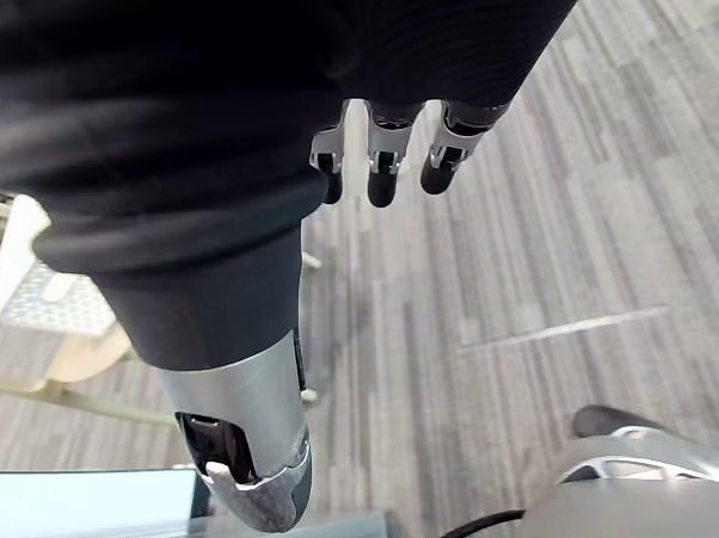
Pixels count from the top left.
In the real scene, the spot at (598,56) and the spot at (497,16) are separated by 92 centimeters, point to point.
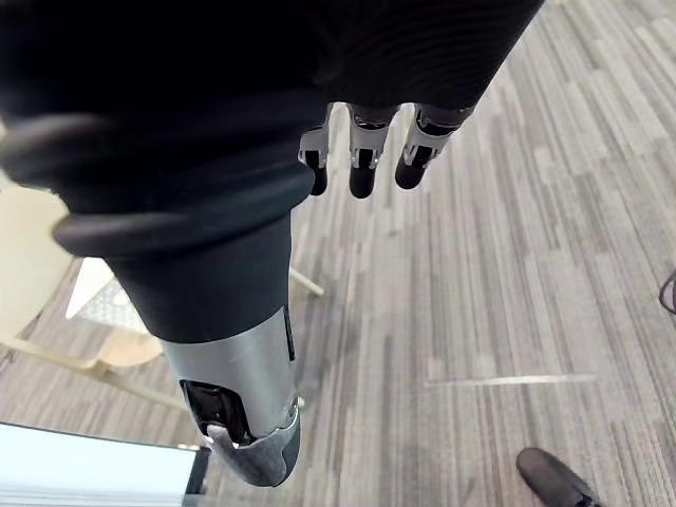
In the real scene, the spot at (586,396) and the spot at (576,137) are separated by 67 centimeters, point to point.
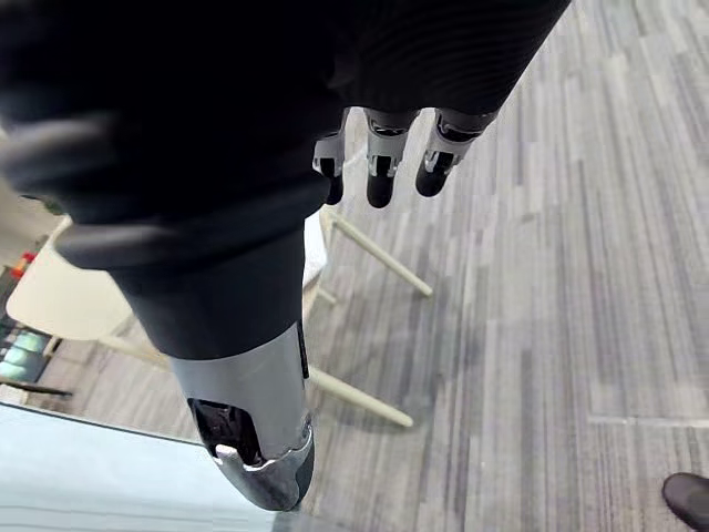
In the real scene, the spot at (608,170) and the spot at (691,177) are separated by 16 centimeters, point to point.
